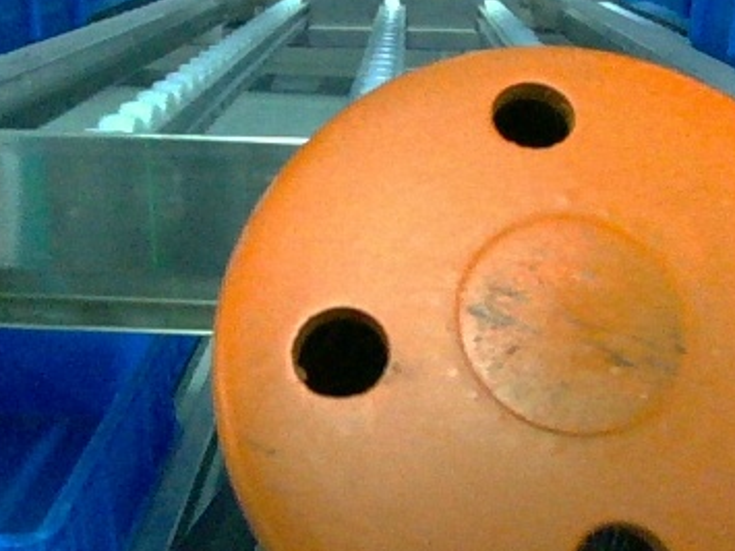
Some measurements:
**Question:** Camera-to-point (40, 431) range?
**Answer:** 108.7 cm.

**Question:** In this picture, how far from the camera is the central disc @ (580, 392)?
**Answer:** 7.3 cm.

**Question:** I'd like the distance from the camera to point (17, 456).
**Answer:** 104.0 cm.

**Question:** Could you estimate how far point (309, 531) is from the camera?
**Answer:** 7.0 cm.

